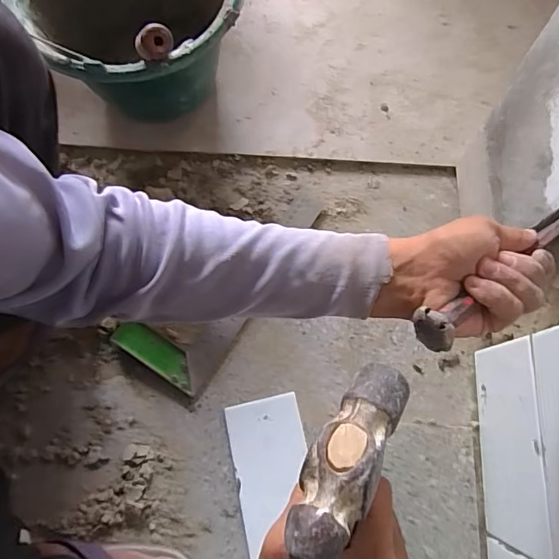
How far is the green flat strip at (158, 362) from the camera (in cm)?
58.6
